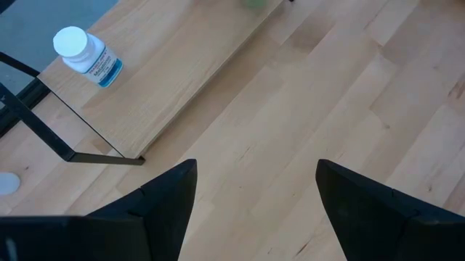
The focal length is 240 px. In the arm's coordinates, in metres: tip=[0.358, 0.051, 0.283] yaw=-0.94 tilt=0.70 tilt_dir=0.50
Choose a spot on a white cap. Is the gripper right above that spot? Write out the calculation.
White cap: at (70, 39)
Spot straight below the gripper: (222, 204)
Offset right in the picture ≈ -0.192 m
Offset up in the picture ≈ 0.180 m
Picture right, in the arm's axes = (cos(yaw), sin(yaw)) = (cos(-0.94), sin(-0.94)) = (0.590, -0.808)
Picture up, in the arm's axes = (-sin(yaw), cos(yaw)) = (0.808, 0.590)
Move = offset right · picture right + offset up · picture up = -0.192 · (0.590, -0.808) + 0.180 · (0.808, 0.590) = (0.032, 0.261) m
Goal = tip + move = (0.358, 0.051) + (0.032, 0.261) = (0.390, 0.312) m
Length of the move = √(0.032² + 0.261²) = 0.263 m
Lined up (within 0.02 m)? 0.263 ≥ 0.02, so no
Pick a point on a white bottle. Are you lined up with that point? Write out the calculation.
White bottle: at (91, 59)
Spot straight below the gripper: (222, 204)
Offset right in the picture ≈ -0.173 m
Offset up in the picture ≈ 0.166 m
Picture right, in the arm's axes = (cos(yaw), sin(yaw)) = (cos(-0.94), sin(-0.94)) = (0.590, -0.808)
Picture up, in the arm's axes = (-sin(yaw), cos(yaw)) = (0.808, 0.590)
Move = offset right · picture right + offset up · picture up = -0.173 · (0.590, -0.808) + 0.166 · (0.808, 0.590) = (0.032, 0.238) m
Goal = tip + move = (0.358, 0.051) + (0.032, 0.238) = (0.390, 0.289) m
Length of the move = √(0.032² + 0.238²) = 0.240 m
Lined up (within 0.02 m)? 0.240 ≥ 0.02, so no
